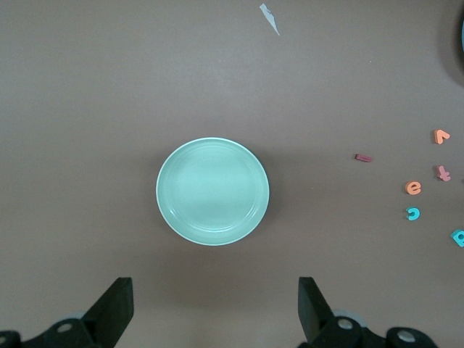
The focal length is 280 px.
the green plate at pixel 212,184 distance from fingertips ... 13.6 in
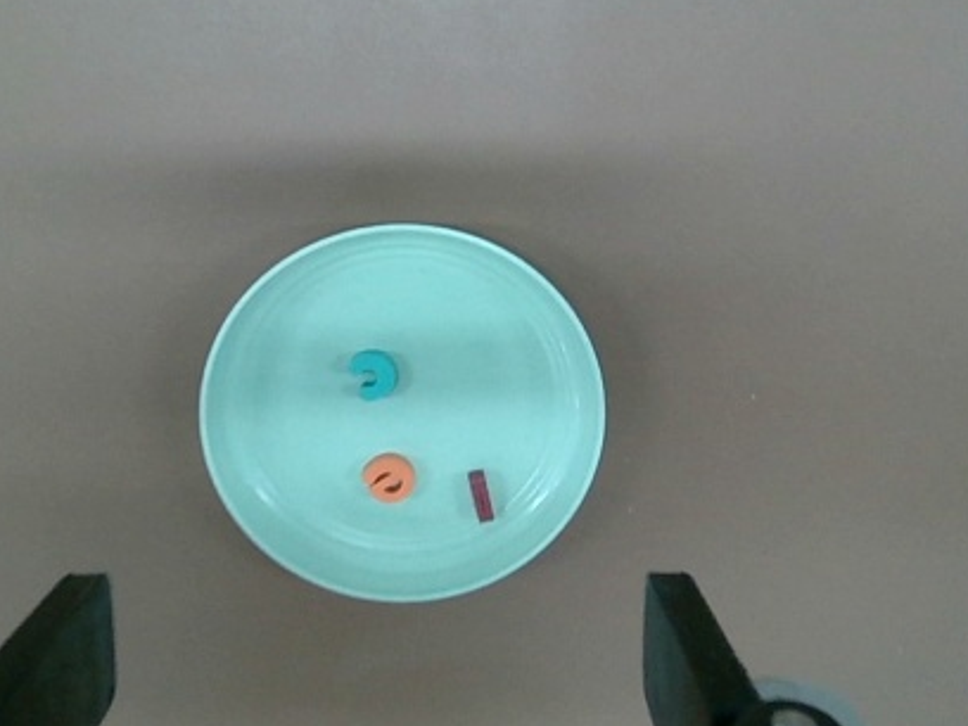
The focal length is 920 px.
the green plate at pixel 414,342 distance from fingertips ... 11.6 in
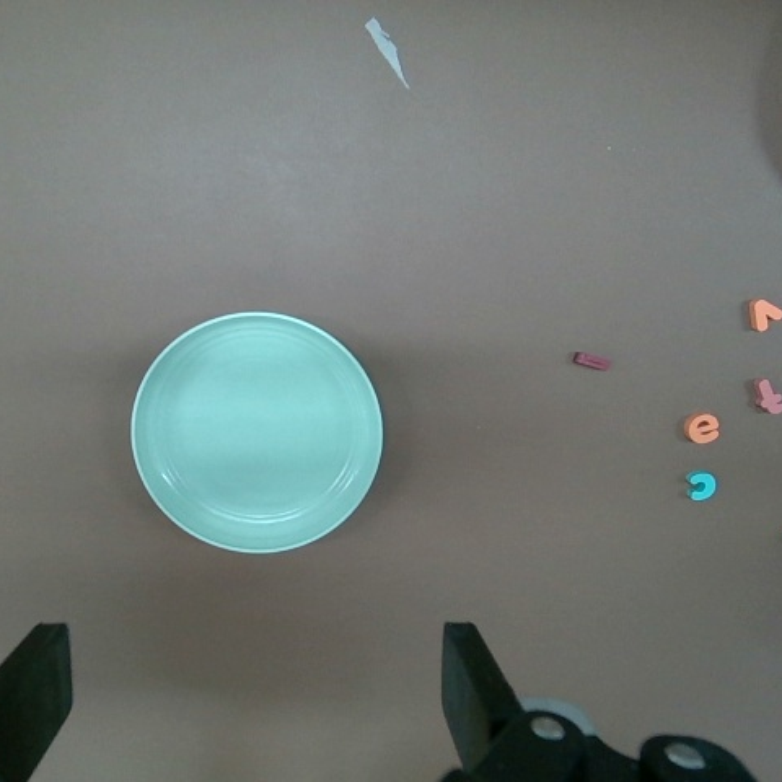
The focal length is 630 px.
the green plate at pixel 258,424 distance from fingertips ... 13.8 in
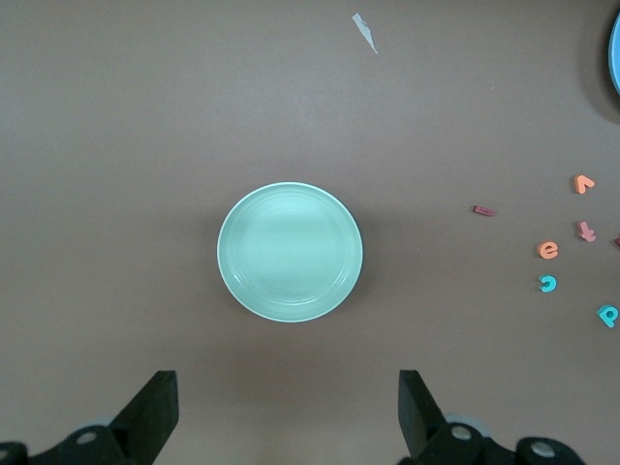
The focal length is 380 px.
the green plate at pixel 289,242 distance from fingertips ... 14.4 in
